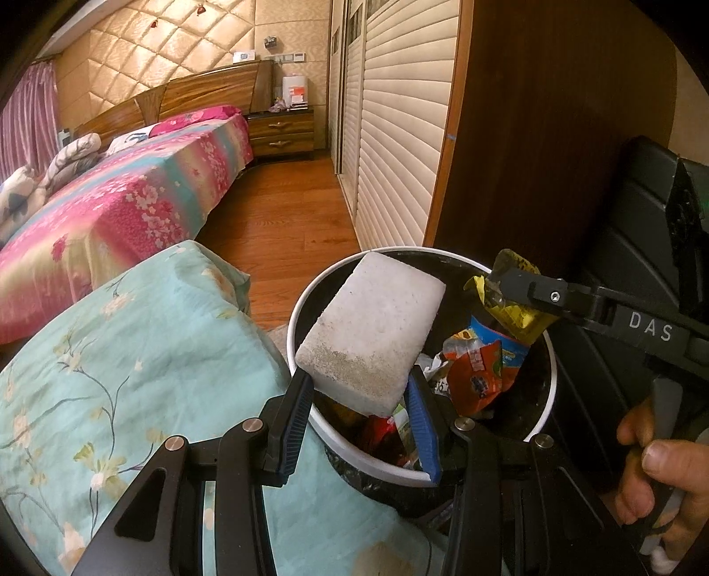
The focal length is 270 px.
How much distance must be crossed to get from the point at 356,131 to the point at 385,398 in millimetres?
1083

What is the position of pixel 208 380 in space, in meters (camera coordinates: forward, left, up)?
(0.177, 0.108, -0.054)

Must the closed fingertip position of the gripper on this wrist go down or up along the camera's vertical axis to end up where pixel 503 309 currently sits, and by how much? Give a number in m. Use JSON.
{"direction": "up", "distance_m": 0.032}

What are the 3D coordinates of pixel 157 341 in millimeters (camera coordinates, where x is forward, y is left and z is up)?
(193, 173, -31)

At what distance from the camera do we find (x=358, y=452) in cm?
12.4

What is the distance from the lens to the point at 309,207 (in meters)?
1.283

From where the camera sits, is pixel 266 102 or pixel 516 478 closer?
pixel 516 478

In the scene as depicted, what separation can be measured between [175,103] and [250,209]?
1.218 metres

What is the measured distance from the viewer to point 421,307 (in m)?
0.127

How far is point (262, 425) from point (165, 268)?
26.8 centimetres

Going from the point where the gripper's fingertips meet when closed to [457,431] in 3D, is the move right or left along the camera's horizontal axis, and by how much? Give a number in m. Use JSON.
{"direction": "right", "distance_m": 0.030}

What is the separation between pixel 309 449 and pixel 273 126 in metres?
1.947

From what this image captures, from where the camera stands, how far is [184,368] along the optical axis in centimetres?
18.1

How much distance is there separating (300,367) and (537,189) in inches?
15.91

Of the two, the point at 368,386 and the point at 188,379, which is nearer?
the point at 368,386

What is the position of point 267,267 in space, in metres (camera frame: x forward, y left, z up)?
(0.974, 0.330, 0.139)

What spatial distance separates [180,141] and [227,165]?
0.324 meters

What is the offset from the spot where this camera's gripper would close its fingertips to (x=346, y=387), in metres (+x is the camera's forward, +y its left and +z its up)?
(-0.025, 0.004, 0.003)

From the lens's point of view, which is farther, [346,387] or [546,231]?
[546,231]

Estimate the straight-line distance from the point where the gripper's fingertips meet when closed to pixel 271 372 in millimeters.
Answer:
84

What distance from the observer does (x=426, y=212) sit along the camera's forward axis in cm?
45.5

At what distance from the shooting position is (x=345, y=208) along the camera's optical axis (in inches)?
50.67

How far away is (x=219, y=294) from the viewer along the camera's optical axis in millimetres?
236

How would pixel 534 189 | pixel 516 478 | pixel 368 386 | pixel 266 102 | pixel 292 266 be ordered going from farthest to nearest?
pixel 266 102
pixel 292 266
pixel 534 189
pixel 368 386
pixel 516 478

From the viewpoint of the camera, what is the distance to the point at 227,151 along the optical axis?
1146 millimetres

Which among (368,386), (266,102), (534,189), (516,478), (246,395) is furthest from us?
(266,102)

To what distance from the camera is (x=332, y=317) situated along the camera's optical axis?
12.1cm
